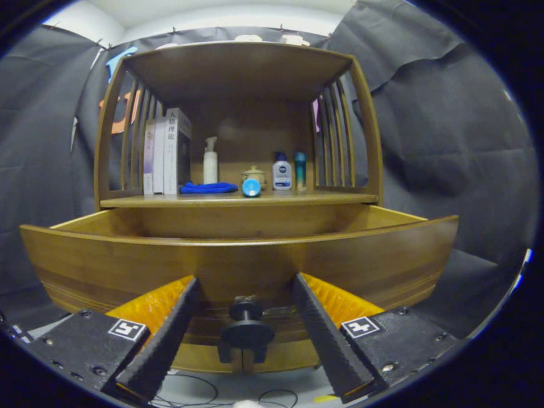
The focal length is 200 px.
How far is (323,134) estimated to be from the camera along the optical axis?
1.869 feet

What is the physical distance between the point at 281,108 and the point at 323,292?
2.307 ft

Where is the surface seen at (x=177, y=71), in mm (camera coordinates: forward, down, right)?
(358, -393, -228)

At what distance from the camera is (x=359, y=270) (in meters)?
0.15

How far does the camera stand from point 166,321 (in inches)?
2.87

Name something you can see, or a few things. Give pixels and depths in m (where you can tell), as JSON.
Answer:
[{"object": "blue cloth", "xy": [209, 189], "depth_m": 0.498}, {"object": "white pump bottle", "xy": [210, 161], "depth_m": 0.590}, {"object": "small jar", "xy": [253, 175]}, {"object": "countertop stand upright books", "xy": [166, 152], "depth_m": 0.453}, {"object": "lotion bottle", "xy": [281, 173], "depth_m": 0.632}, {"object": "dark round knob", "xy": [246, 327], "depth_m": 0.103}]

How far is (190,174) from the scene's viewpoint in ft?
2.05

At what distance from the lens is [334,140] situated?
0.52m

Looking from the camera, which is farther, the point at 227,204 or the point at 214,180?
the point at 214,180

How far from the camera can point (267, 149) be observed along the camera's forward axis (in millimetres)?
658

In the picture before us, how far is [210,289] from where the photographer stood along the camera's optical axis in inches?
5.34

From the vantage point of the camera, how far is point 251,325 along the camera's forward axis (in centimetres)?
10.3

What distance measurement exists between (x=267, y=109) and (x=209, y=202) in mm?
517

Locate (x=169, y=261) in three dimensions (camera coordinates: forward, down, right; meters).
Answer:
(0.128, 0.050, -0.074)

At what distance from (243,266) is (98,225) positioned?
0.26 meters

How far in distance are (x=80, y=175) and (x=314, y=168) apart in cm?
121.5

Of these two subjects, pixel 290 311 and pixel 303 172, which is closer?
pixel 290 311

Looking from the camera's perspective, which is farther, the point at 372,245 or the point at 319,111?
the point at 319,111
